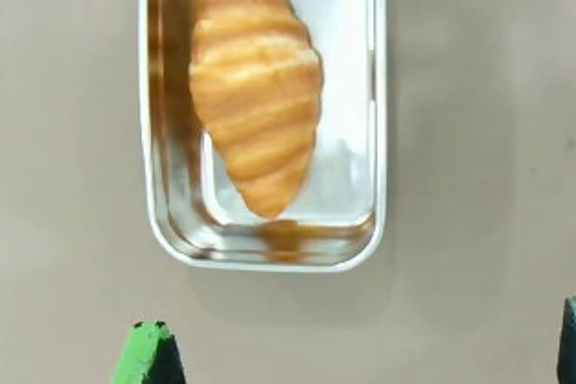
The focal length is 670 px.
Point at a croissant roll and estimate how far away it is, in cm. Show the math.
Pixel: (253, 57)
Edges: (190, 87), (321, 87)
Span in the image = 321 − 190 = 131 px
Real span ≈ 7.0 cm
Distance from the camera = focal length × real span ÷ span in the image = 670 × 7.0 ÷ 131 = 35.8 cm
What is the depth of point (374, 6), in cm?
34.1
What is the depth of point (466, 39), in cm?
36.6
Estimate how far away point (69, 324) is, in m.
0.426
